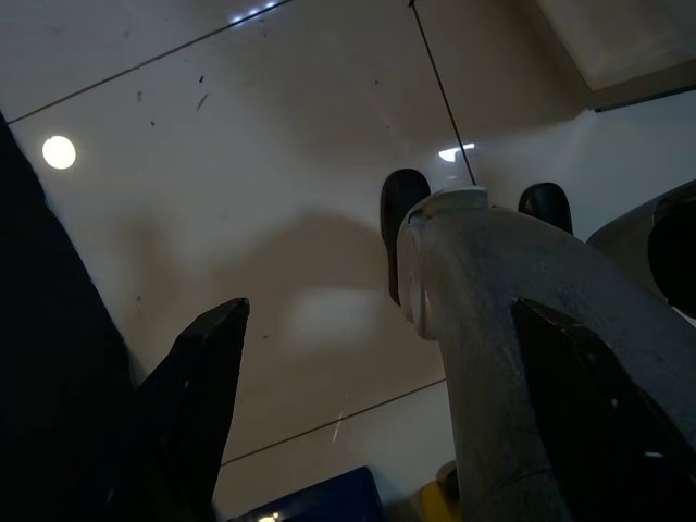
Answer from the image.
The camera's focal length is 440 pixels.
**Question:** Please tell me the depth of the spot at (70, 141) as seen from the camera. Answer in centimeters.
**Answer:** From the lens, the spot at (70, 141) is about 56.0 centimeters away.

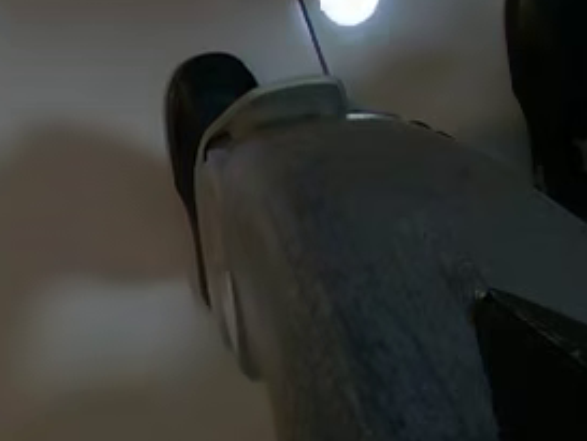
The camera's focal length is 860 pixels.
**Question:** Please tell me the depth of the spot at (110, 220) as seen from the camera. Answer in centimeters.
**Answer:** From the lens, the spot at (110, 220) is about 59.4 centimeters away.

